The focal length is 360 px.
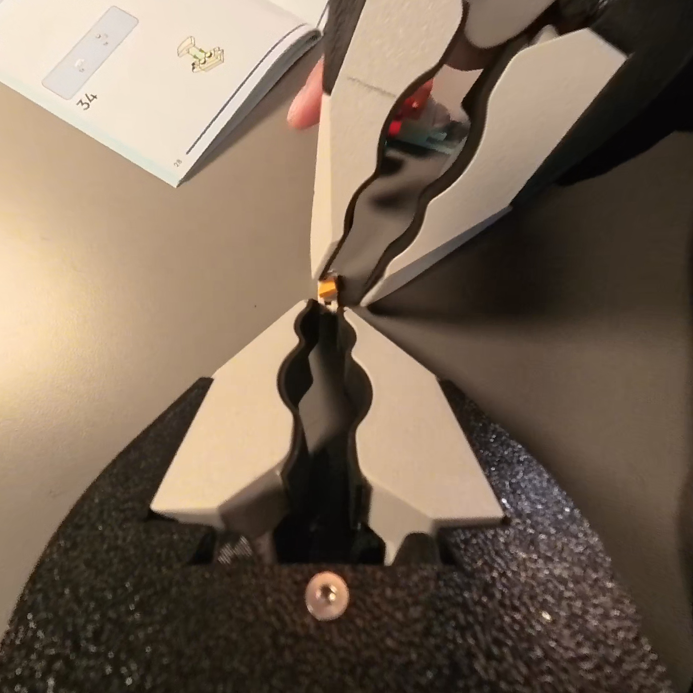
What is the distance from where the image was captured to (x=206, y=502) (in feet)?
0.210

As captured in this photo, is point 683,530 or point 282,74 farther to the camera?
point 282,74

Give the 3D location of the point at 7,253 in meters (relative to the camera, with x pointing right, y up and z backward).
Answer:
(-0.140, 0.038, -0.139)

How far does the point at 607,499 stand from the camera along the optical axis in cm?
15.1

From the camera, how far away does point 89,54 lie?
0.549 ft

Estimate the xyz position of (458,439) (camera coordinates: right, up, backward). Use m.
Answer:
(0.024, -0.020, -0.080)

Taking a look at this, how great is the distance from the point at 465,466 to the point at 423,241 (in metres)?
0.080

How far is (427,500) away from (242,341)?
10.2 cm

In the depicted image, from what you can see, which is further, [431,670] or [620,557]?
[620,557]

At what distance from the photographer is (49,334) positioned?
0.435 ft

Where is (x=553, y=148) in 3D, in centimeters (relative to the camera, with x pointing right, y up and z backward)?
(5.9, 5.8, -10.8)

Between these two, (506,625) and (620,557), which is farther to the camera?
(620,557)

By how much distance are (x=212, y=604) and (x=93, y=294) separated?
13.8 cm

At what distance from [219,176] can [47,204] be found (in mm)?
74

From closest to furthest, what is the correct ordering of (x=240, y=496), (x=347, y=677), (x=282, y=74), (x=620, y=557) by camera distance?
(x=347, y=677), (x=240, y=496), (x=620, y=557), (x=282, y=74)

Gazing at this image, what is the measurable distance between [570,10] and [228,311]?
0.138m

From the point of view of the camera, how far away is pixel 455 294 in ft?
0.551

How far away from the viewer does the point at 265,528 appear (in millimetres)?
70

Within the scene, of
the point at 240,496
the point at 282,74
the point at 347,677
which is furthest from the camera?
the point at 282,74

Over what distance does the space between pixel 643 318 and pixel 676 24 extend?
12.5 centimetres

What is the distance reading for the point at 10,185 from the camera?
14.7cm

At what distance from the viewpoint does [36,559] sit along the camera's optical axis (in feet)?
0.366

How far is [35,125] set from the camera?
0.516 feet
